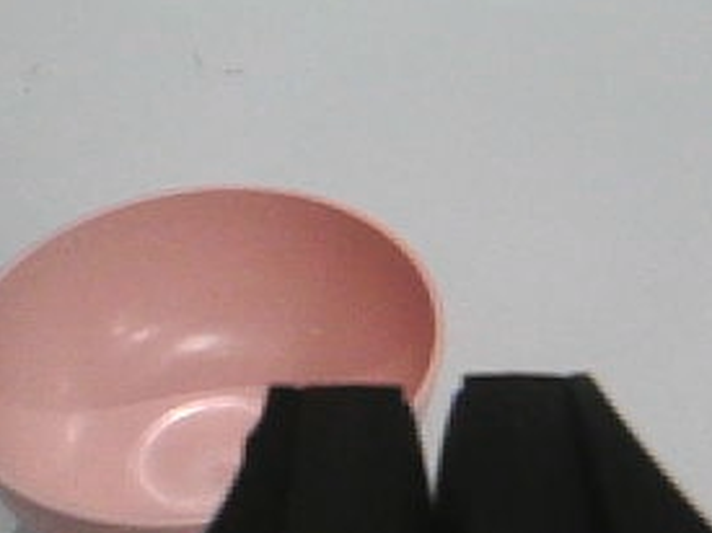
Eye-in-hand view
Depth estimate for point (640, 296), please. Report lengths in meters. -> 0.450 meters
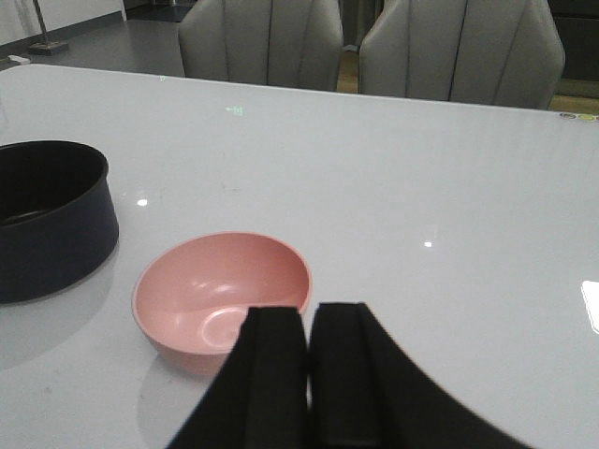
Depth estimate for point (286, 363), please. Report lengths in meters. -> 0.087 meters
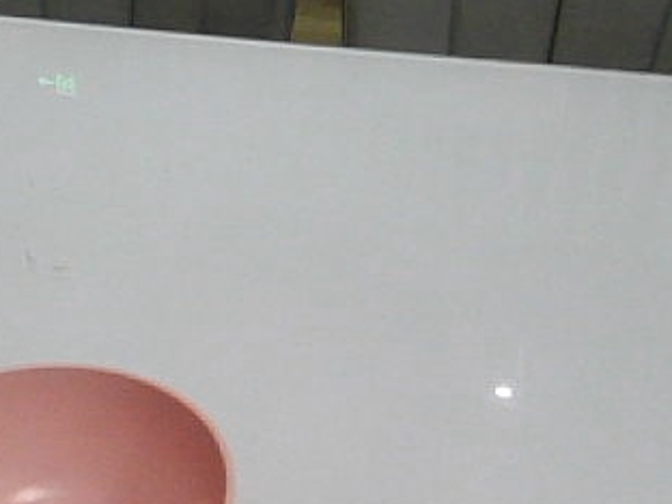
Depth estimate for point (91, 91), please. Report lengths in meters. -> 0.785 meters
